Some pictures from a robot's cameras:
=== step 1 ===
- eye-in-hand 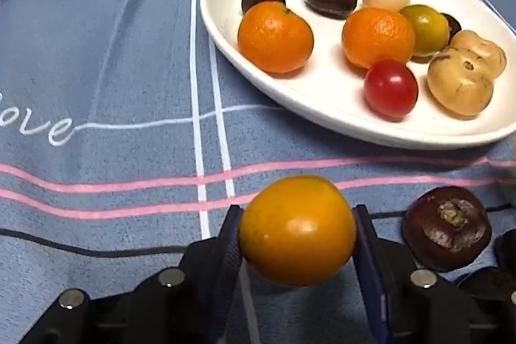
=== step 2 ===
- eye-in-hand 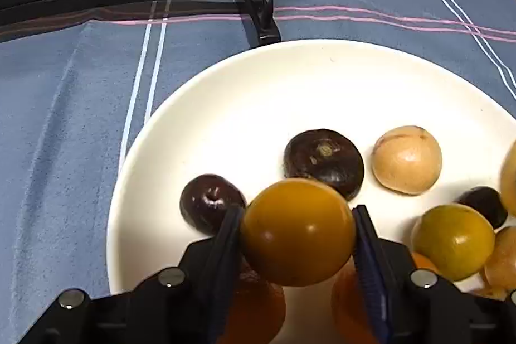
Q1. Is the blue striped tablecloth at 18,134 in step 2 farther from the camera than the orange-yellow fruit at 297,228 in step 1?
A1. yes

